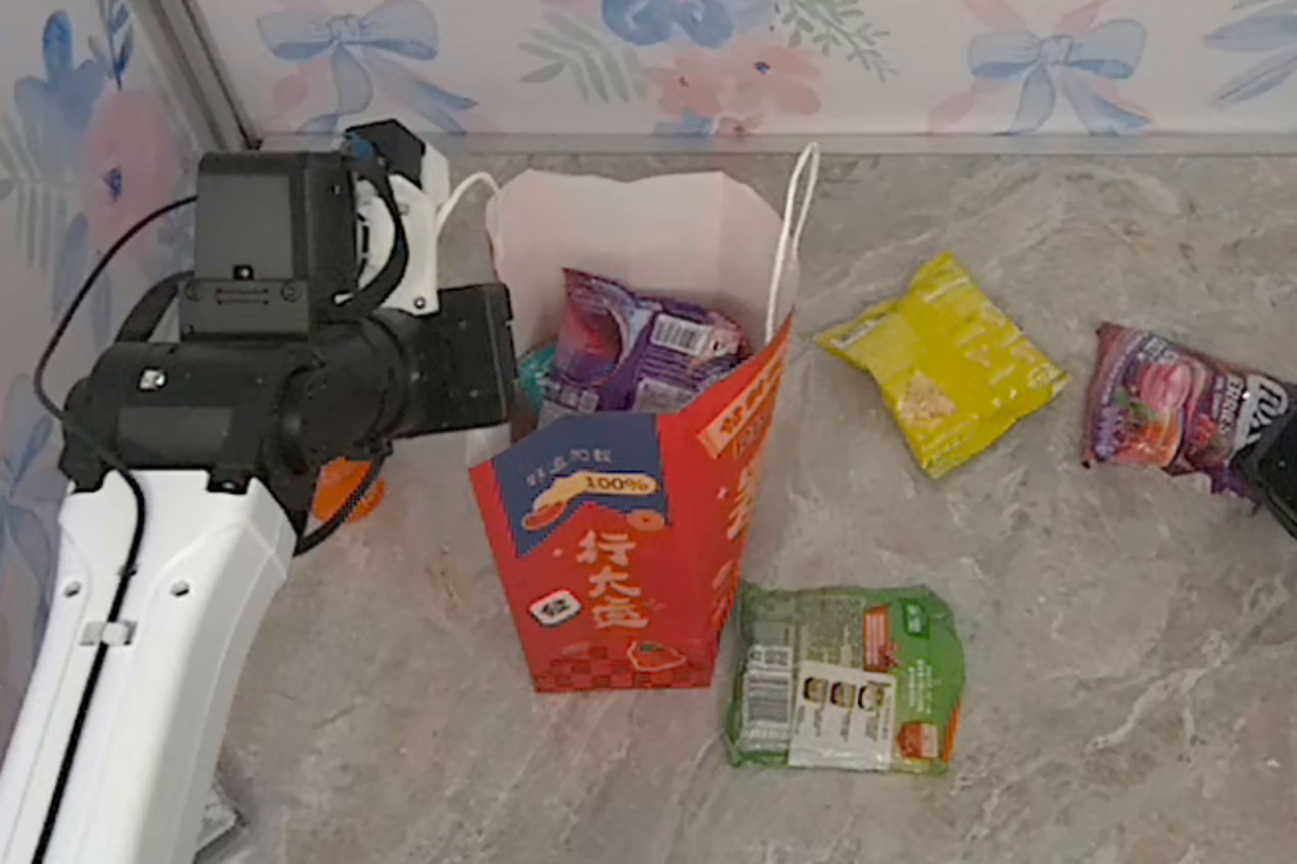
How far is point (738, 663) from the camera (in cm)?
93.4
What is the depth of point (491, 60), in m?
1.208
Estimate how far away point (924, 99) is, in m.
1.248
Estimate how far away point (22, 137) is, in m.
0.972
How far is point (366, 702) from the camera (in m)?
0.925
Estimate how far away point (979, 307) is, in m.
1.081
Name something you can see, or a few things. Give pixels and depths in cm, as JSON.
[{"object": "small green snack packet", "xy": [868, 679], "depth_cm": 93.4}, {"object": "red paper gift bag", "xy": [615, 530], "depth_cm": 81.6}, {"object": "yellow snack packet", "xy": [951, 368], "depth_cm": 106.0}, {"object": "purple snack packet back side", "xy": [617, 352], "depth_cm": 86.9}]
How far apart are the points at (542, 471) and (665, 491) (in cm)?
6.7
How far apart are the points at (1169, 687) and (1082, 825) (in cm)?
10.9
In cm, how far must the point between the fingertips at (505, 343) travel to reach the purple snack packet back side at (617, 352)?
9.7
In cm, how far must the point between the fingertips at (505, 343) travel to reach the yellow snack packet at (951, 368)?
37.7
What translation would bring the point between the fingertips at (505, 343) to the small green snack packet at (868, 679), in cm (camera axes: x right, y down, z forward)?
19.4, 21.7, 15.0
